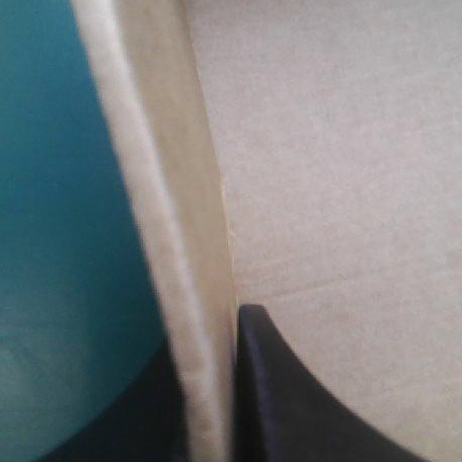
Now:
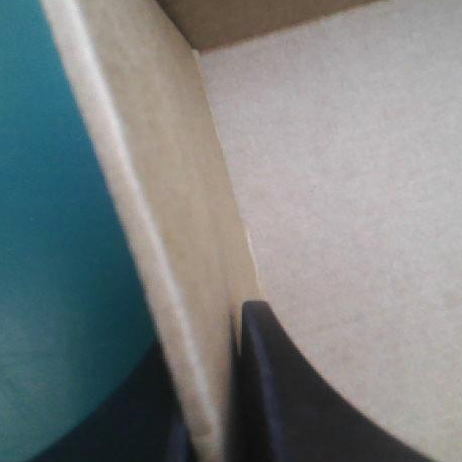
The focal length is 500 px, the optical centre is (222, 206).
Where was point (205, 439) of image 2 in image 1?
moved
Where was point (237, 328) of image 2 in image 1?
moved
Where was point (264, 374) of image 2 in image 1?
on the gripper
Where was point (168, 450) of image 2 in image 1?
on the gripper
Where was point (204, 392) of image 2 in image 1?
moved
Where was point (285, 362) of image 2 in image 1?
on the gripper
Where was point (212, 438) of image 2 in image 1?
moved
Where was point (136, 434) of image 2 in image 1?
on the gripper
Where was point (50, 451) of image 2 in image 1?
on the gripper
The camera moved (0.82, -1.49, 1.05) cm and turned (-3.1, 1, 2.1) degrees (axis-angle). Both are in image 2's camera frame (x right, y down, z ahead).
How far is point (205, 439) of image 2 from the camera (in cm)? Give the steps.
In image 1: it moved, so can't triangulate
Depth ≈ 7.5 cm
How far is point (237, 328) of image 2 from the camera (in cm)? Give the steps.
In image 1: it moved, so can't triangulate
Depth ≈ 11.1 cm
